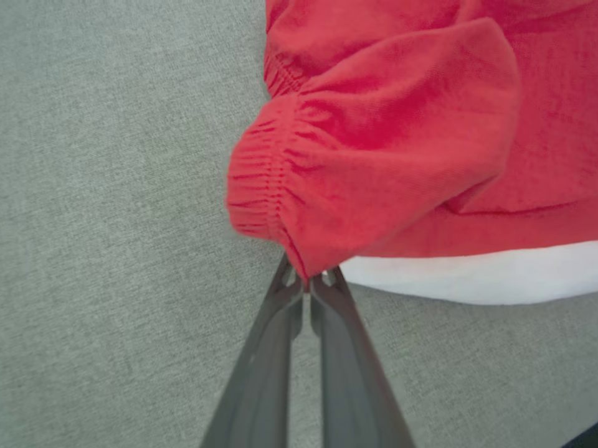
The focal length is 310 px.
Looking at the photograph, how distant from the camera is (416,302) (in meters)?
0.136

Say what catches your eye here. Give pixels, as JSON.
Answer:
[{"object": "gathered elastic waistband", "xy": [255, 187]}]

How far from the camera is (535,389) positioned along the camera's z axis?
14.0 cm

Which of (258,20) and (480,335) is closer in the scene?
(480,335)

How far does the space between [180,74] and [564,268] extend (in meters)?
0.200

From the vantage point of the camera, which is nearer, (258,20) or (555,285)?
(555,285)

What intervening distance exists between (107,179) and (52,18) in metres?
0.112

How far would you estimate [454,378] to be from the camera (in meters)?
0.134

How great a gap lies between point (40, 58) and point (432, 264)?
218mm

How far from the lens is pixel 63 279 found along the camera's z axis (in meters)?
0.125

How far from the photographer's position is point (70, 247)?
0.128 m

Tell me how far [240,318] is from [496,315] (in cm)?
11.5

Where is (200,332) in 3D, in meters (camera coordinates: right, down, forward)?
(-0.040, 0.044, 0.125)

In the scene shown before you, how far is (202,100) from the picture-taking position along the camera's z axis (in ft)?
0.479

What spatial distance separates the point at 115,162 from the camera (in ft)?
0.448

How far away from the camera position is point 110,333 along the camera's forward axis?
0.123 meters

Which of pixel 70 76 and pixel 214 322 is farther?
pixel 70 76

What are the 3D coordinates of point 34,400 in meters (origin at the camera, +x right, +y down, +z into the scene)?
(-0.103, 0.069, 0.117)
